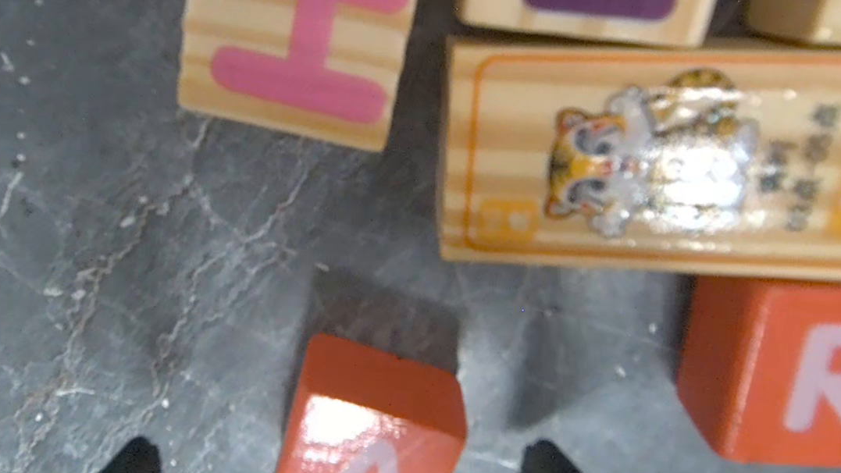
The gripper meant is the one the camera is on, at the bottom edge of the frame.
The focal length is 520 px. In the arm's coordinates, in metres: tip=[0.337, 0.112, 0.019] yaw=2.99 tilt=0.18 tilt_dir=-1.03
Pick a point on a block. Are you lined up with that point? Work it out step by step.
Block: at (369, 449)
Where the gripper would land: (351, 461)
Offset right in the image ≈ 0.004 m
Offset up in the image ≈ 0.007 m
Image right, in the arm's axes = (cos(yaw), sin(yaw)) = (cos(2.99), sin(2.99)) = (-0.989, 0.151)
Image up, in the arm's axes = (-sin(yaw), cos(yaw)) = (-0.151, -0.989)
Move = offset right × image right + offset up × image up = 0.004 × (-0.989, 0.151) + 0.007 × (-0.151, -0.989) = (-0.005, -0.006) m
New position = tip + move = (0.337, 0.112) + (-0.005, -0.006) = (0.332, 0.106) m
Length of the move = √((-0.005)² + (-0.006)²) = 0.008 m
Lined up (within 0.02 m)? 0.008 < 0.02, so yes
